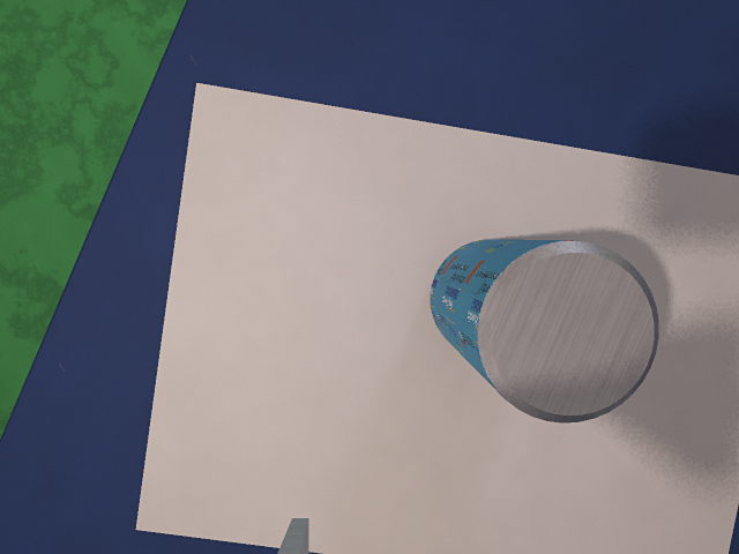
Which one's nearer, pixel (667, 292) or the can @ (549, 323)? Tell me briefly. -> Of pixel (667, 292) and the can @ (549, 323), the shallower in depth is the can @ (549, 323).
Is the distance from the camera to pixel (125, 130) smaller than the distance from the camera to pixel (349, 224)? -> no
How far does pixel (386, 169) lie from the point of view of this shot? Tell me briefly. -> Pixel (386, 169) has a depth from the camera of 12.3 in.
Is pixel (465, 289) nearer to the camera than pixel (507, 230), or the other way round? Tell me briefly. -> In the depth comparison of pixel (507, 230) and pixel (465, 289), the closer one is pixel (465, 289).
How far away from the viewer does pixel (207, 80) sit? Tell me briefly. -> Measured from the camera, pixel (207, 80) is 12.0 in away.
